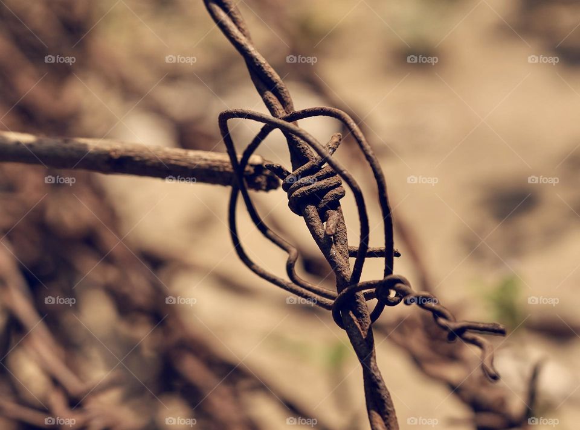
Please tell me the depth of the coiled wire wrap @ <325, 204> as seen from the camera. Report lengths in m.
0.111 m
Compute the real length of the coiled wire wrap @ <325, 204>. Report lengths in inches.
2.3 in
